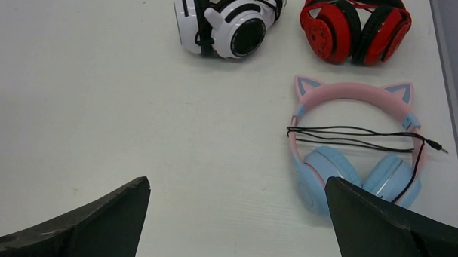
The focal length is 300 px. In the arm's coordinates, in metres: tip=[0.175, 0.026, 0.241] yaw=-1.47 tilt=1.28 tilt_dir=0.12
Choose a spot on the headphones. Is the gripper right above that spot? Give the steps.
Headphones: at (350, 94)
Going straight down, the gripper lands at: (253, 237)
Error right in the image ≈ 0.152 m
Error up in the image ≈ 0.202 m
Image right, in the arm's axes = (cos(yaw), sin(yaw)) = (cos(-1.47), sin(-1.47)) = (0.101, -0.995)
Image up, in the arm's axes = (-sin(yaw), cos(yaw)) = (0.995, 0.101)
Move = error right × image right + error up × image up = 0.152 × (0.101, -0.995) + 0.202 × (0.995, 0.101) = (0.216, -0.131) m
Target = tip + move = (0.175, 0.026) + (0.216, -0.131) = (0.391, -0.105) m
Length of the move = √(0.216² + (-0.131)²) = 0.253 m
Lined up (within 0.02 m)? 0.253 ≥ 0.02, so no
